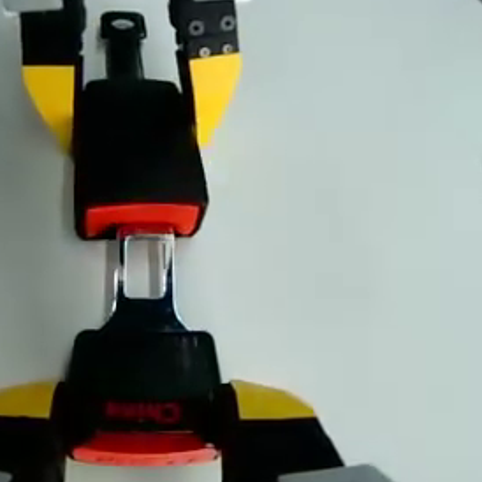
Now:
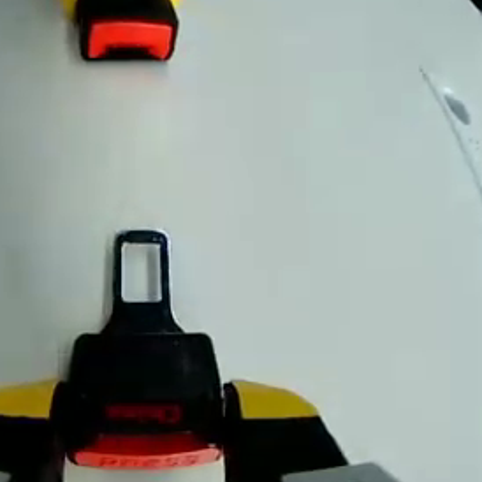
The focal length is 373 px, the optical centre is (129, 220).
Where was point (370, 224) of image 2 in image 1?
[408, 419]
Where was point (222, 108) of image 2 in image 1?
[257, 298]
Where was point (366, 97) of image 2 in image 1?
[429, 235]
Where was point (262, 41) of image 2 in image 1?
[314, 171]
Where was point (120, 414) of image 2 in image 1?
on the gripper
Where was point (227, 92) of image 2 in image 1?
[266, 270]
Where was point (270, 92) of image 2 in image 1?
[319, 259]
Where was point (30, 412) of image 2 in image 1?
on the gripper
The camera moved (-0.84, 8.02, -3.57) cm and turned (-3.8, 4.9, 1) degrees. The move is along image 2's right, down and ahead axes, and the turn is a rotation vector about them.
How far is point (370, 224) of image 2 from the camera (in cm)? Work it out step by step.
Match in image 1: (408, 419)
Lens distortion: too large to triangulate
Depth by eye: about 17.0 cm
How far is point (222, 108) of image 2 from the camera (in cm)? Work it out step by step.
Match in image 1: (257, 298)
Lens distortion: too large to triangulate
Depth by eye: about 18.5 cm
